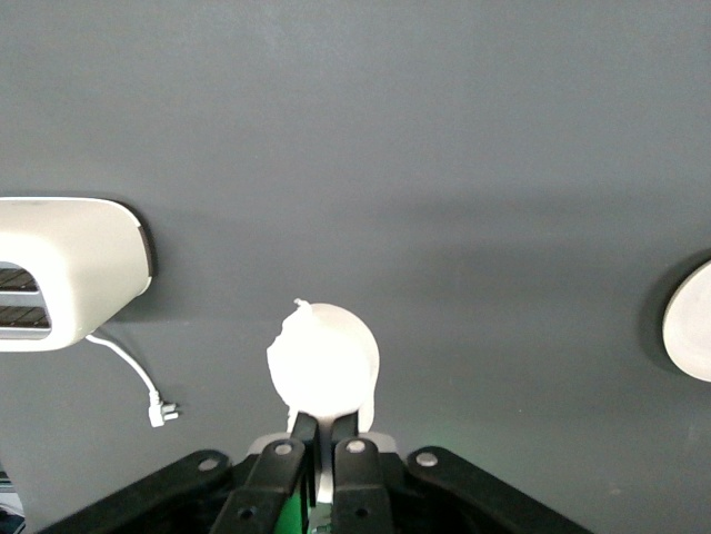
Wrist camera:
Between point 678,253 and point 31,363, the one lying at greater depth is point 31,363.
